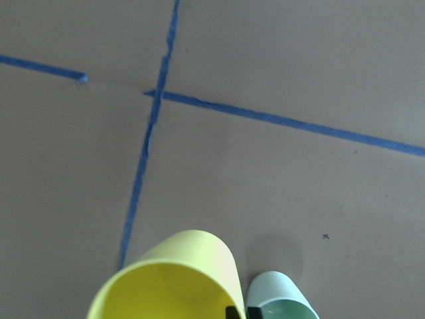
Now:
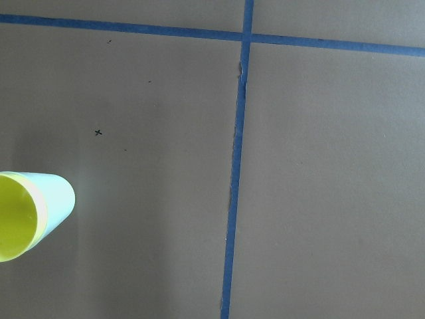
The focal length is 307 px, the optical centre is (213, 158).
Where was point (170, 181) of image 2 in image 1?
[386, 293]
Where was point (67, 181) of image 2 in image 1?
[290, 279]
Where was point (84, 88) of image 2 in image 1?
[321, 192]
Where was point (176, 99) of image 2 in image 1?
[409, 217]
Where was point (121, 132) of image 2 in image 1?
[348, 240]
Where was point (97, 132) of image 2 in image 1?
[325, 236]
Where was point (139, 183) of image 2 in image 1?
[356, 290]
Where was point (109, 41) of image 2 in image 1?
[355, 152]
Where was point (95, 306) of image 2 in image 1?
out of view
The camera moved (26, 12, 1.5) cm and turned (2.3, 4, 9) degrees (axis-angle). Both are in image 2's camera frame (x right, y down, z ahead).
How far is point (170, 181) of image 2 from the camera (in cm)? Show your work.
In image 1: (386, 293)
Lens distortion: small
Corrected for the turn = (386, 293) rotated by (-2.3, -4, -9) degrees = (381, 276)
Disparity in x = 381 - 170 = 211 px
Pixels from centre = 381 - 213 = 168 px
Depth = (focal length * move right - pixels from centre * move ahead) / disparity = (307 * 26 - 168 * 1.5) / 211 = (7982 - 252) / 211 = 7730 / 211 = 36.6 cm
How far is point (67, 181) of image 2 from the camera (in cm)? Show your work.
In image 1: (290, 279)
Lens distortion: small
Corrected for the turn = (290, 279) rotated by (-2.3, -4, -9) degrees = (287, 279)
Disparity in x = 287 - 67 = 220 px
Pixels from centre = 287 - 213 = 74 px
Depth = (focal length * move right - pixels from centre * move ahead) / disparity = (307 * 26 - 74 * 1.5) / 220 = (7982 - 111) / 220 = 7871 / 220 = 35.8 cm
